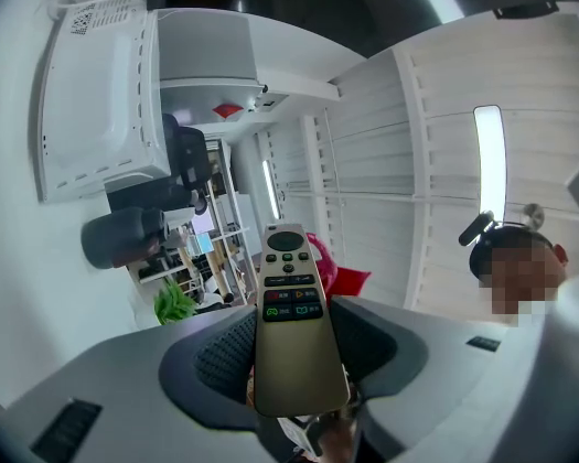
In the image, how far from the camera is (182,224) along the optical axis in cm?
135.0

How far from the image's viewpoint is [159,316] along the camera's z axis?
430 millimetres

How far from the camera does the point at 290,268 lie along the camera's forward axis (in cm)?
11.4

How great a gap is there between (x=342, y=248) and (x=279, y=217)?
1498 millimetres

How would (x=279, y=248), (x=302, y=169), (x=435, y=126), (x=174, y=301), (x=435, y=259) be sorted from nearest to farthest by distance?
(x=279, y=248) < (x=174, y=301) < (x=435, y=126) < (x=435, y=259) < (x=302, y=169)

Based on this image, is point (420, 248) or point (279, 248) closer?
point (279, 248)

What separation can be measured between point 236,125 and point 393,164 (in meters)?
2.734

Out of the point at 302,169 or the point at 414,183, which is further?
the point at 302,169

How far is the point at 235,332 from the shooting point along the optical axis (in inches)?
2.86

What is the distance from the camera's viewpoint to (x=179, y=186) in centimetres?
81.7

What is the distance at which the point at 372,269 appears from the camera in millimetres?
2313

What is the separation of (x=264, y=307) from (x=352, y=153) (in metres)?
2.274

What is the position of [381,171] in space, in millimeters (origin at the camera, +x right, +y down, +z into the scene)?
(1075, -690, 1709)

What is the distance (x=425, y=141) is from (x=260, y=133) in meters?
3.344

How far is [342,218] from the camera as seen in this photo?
2.505 m

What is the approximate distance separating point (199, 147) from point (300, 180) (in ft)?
7.895

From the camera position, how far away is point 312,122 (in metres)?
2.208

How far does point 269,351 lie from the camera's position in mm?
78

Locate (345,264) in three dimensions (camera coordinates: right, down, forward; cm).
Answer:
(96.6, 57.2, 276.9)

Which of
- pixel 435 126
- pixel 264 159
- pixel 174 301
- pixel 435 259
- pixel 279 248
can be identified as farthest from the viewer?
pixel 264 159

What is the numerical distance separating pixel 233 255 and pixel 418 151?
3.922m

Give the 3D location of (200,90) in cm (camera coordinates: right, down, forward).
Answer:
(-43.8, -66.6, 57.8)
